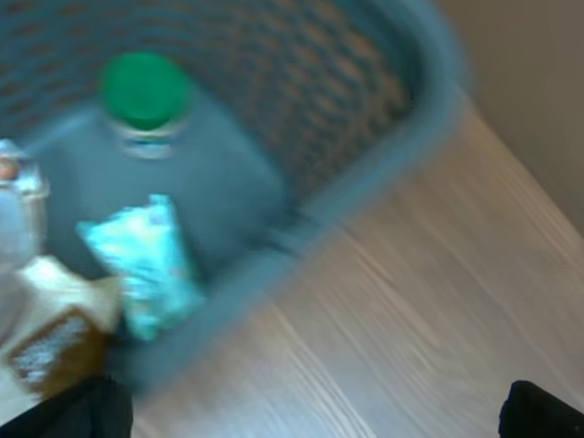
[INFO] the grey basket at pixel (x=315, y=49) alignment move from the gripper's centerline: Right 2 mm, then up 40 mm
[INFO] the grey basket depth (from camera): 354 mm
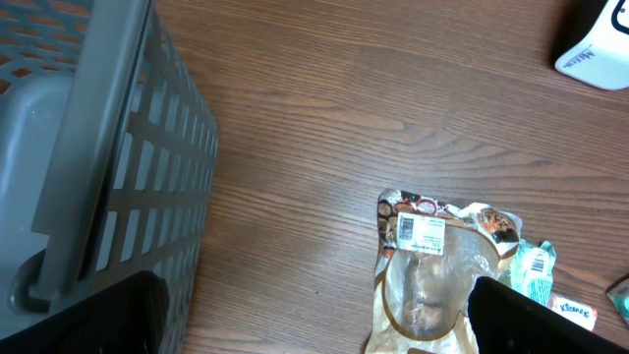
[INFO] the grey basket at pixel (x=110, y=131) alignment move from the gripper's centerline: Left 67 mm, then up 40 mm
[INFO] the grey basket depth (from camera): 105 mm
